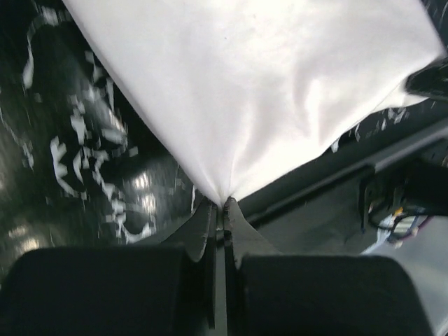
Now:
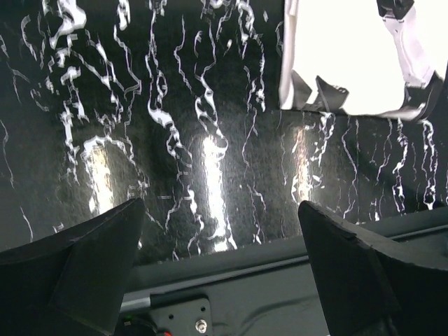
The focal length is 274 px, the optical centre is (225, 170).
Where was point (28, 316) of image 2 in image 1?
on the gripper
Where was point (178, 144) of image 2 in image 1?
out of view
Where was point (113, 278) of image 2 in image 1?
on the gripper
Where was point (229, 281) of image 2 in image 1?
out of view
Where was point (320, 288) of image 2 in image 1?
on the gripper
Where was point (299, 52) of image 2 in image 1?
out of view
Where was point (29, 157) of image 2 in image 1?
out of view
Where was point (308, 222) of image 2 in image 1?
on the gripper
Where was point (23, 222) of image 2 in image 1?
out of view
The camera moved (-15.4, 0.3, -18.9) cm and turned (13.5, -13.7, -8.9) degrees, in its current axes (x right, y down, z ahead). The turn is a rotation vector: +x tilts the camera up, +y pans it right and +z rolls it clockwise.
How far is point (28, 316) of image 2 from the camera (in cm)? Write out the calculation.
Match in image 1: it moves with the camera, so can't triangulate
Depth ≈ 6.6 cm
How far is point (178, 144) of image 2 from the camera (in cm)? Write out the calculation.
Match in image 1: out of view, so can't triangulate
Depth ≈ 32.5 cm
